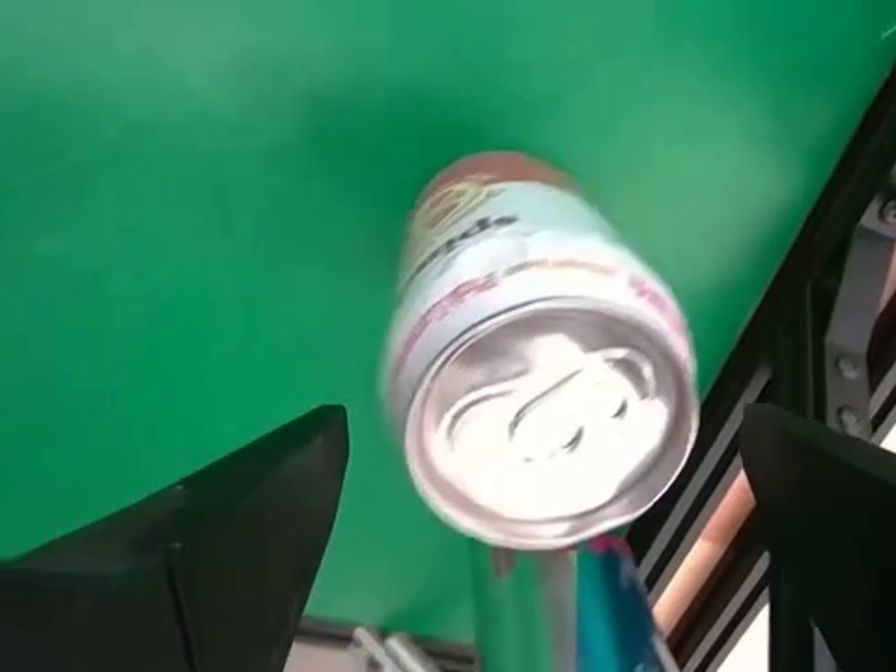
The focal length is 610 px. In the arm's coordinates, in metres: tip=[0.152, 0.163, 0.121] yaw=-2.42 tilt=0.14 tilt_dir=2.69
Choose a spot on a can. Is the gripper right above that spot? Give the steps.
Can: pixel (544, 402)
Spot straight below the gripper: (552, 409)
Offset right in the picture ≈ -0.002 m
Offset up in the picture ≈ 0.002 m
Picture right, in the arm's axes = (cos(yaw), sin(yaw)) = (cos(-2.42), sin(-2.42)) = (-0.751, -0.661)
Picture up, in the arm's axes = (-sin(yaw), cos(yaw)) = (0.661, -0.751)
Move = offset right × picture right + offset up × picture up = -0.002 × (-0.751, -0.661) + 0.002 × (0.661, -0.751) = (0.003, 0.000) m
Goal = tip + move = (0.152, 0.163) + (0.003, 0.000) = (0.155, 0.163) m
Length of the move = √(0.003² + 0.000²) = 0.003 m
Lined up (within 0.02 m)? 0.003 < 0.02, so yes
